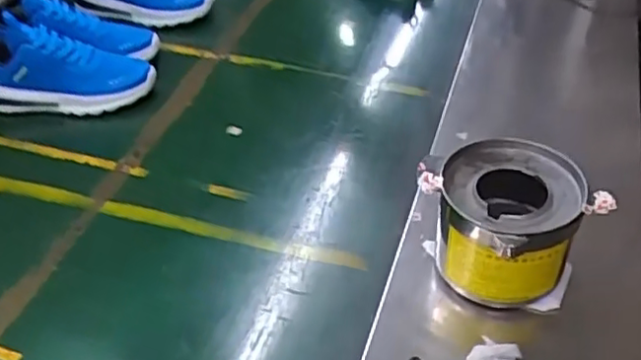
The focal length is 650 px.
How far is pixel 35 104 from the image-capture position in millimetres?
950

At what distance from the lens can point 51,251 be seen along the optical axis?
76.8 centimetres

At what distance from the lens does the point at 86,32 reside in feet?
3.23

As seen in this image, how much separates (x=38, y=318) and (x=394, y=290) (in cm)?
37.0

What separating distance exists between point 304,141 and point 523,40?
0.45 metres

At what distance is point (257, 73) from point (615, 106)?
75.1cm

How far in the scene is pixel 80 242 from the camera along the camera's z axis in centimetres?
77.7

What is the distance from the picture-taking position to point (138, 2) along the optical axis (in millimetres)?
1132

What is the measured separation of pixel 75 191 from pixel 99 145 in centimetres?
15.3

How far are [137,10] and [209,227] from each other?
51.7 centimetres

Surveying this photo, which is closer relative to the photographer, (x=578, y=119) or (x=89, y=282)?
(x=89, y=282)

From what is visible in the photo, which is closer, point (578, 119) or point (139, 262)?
point (139, 262)

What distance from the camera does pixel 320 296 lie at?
2.281 ft

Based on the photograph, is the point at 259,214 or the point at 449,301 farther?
the point at 259,214

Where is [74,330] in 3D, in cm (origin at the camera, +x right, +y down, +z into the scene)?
(-24.6, 15.3, 67.6)

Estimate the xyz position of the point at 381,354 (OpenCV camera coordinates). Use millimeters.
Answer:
(57, 165, 598)

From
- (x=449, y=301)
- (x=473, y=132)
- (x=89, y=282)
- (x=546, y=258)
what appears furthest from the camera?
(x=473, y=132)

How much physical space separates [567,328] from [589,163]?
76.1 centimetres

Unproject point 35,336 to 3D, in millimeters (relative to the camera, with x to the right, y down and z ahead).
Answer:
(-283, 159, 677)

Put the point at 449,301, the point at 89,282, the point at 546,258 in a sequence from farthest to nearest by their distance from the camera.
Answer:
1. the point at 89,282
2. the point at 449,301
3. the point at 546,258

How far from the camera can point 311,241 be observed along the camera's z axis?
2.481 feet

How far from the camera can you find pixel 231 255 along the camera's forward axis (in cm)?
75.3

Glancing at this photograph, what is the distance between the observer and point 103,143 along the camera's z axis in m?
0.98
